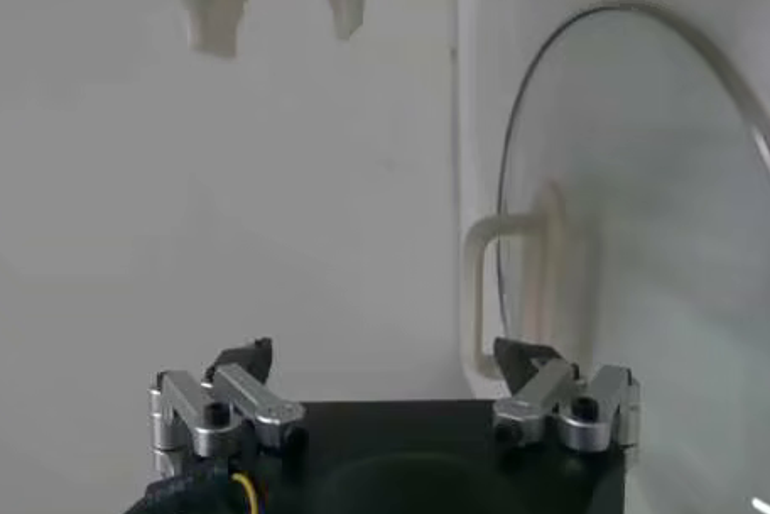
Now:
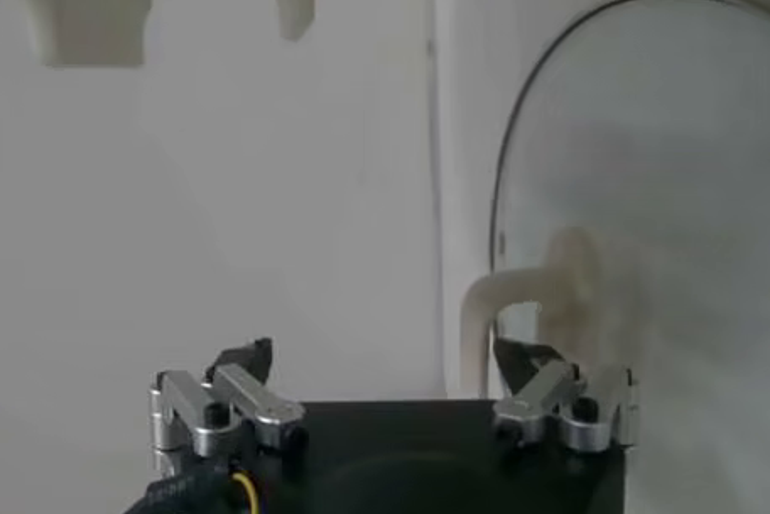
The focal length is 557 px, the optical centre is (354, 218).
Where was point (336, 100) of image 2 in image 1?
[370, 96]
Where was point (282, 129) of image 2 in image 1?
[323, 120]
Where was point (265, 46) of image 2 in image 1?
[311, 49]
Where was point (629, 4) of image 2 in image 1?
[594, 14]
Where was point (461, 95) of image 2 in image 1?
[477, 92]
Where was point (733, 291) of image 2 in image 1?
[656, 219]
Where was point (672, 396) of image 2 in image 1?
[621, 309]
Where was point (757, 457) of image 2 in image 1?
[669, 338]
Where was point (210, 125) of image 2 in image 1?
[261, 116]
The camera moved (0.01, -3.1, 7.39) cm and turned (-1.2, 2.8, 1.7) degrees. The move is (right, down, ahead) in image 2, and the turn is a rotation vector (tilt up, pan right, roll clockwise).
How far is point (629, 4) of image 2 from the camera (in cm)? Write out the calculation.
Same point in image 1: (594, 14)
Lens distortion: small
Without the rotation = (594, 14) rotated by (1.2, -2.8, -1.7) degrees = (558, -2)
Disparity in x = 558 - 629 = -71 px
Pixels from centre = 558 - 354 = 204 px
Depth = (focal length * move right - pixels from centre * move ahead) / disparity = (557 * 0.01 - 204 * 7.39) / (-71) = (5.57 - 1507.56) / (-71) = -1501.99 / (-71) = 21.2 cm
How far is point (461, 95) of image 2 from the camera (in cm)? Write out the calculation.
Same point in image 1: (477, 92)
Lens distortion: small
Without the rotation = (477, 92) rotated by (1.2, -2.8, -1.7) degrees = (445, 78)
Disparity in y = 78 - 95 = -17 px
Pixels from centre = 78 - 218 = -140 px
Depth = (focal length * move down - pixels from centre * move ahead) / disparity = (557 * (-3.1) - (-140) * 7.39) / (-17) = (-1726.7 - (-1034.6)) / (-17) = -692.1 / (-17) = 40.7 cm
